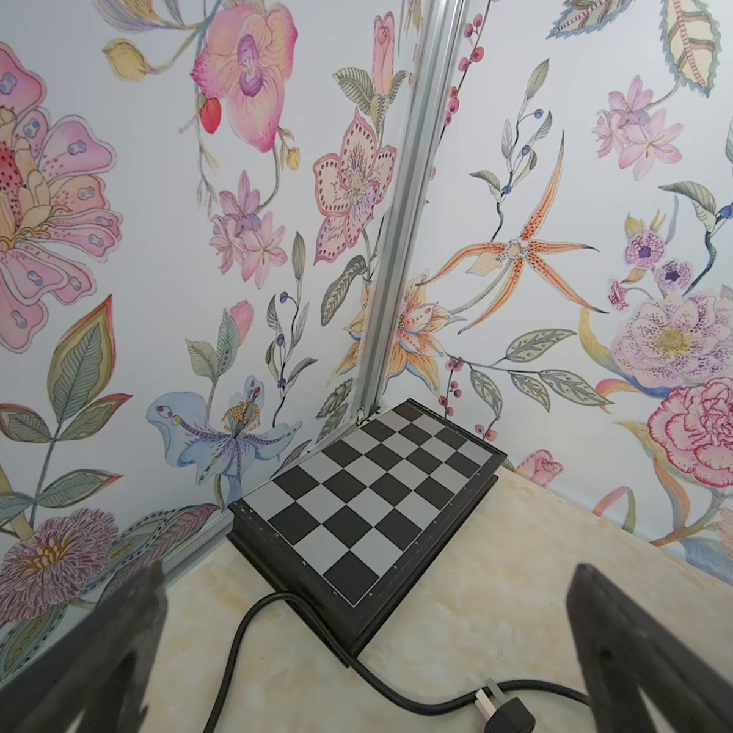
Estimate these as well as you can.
1. How far does the hand need to go straight ahead to be even with the chessboard seen at 347,525?
[a] 0.214 m
[b] 0.635 m
[c] 1.094 m
[d] 0.369 m
a
2. how far sideways is the chessboard seen at 347,525 from the tool tip
left by 0.020 m
